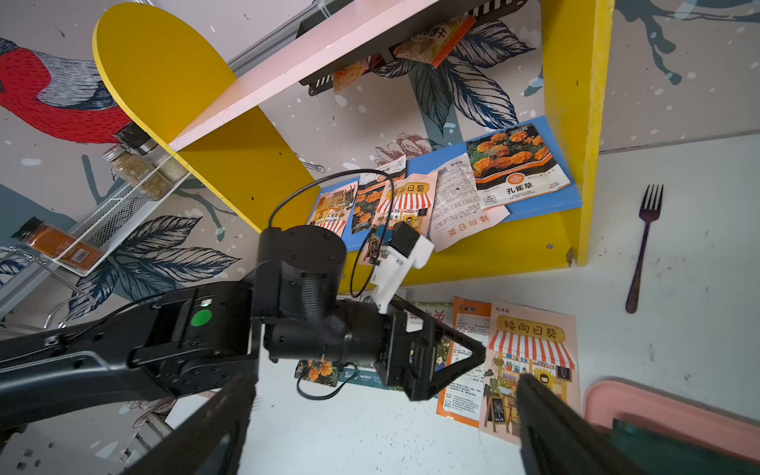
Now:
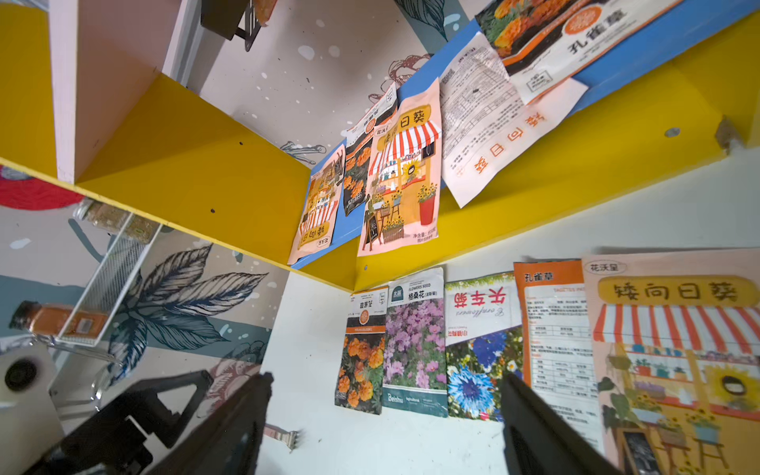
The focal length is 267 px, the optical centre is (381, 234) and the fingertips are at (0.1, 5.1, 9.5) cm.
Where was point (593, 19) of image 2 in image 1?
[520, 181]
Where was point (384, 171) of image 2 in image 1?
[390, 214]
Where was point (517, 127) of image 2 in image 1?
[475, 219]
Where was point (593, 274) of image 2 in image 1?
[496, 312]
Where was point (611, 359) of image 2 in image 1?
[495, 360]
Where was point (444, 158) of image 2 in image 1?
[431, 220]
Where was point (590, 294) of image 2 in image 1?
[492, 323]
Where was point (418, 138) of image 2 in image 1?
[417, 201]
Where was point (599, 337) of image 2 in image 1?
[491, 347]
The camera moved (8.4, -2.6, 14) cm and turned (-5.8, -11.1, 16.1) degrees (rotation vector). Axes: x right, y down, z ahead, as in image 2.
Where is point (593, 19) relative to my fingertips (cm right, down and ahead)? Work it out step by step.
In image 1: (520, 181)
Lens distortion: small, but non-square pixels can throw off triangulation
Depth ≈ 19.4 cm
Right of the camera ≈ 15.5 cm
Down from the camera ≈ -14.6 cm
From the fingertips = (right, down, depth) - fingertips = (15.5, -14.6, 19.4) - (0.1, 5.1, 9.5) = (15.4, -19.7, 9.9) cm
Between the fingers? no
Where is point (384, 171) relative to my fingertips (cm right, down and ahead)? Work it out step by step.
In image 1: (390, 214)
Lens distortion: small
Without the rotation = (390, 214) rotated by (5.8, 11.1, -16.1) degrees = (433, 177)
Parallax in x = 433 - 384 = 49 px
Pixels from centre = 433 - 381 = 52 px
Depth = (focal length · move right - pixels from centre · move ahead) / parallax = (267 · 8.4 - 52 · 14) / 49 = (2242.8 - 728) / 49 = 1514.8 / 49 = 30.9 cm
Right of the camera ≈ 0.3 cm
Down from the camera ≈ -6.8 cm
From the fingertips = (right, down, depth) - fingertips = (0.3, -6.8, 30.9) - (0.1, 5.1, 9.5) = (0.2, -11.9, 21.4) cm
Between the fingers? no
